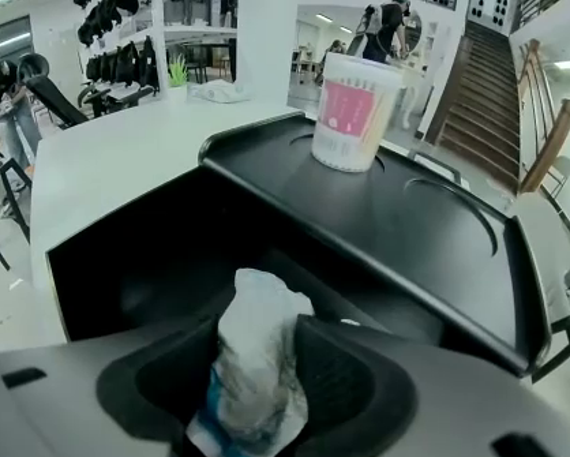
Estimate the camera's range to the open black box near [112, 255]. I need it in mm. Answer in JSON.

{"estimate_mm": 110}

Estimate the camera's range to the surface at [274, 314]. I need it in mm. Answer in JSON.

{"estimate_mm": 100}

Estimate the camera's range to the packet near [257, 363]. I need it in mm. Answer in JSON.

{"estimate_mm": 89}

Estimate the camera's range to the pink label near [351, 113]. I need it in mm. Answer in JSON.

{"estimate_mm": 123}

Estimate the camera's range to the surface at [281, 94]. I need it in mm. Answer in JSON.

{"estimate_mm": 1141}

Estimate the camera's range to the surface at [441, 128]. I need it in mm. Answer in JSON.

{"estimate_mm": 2055}

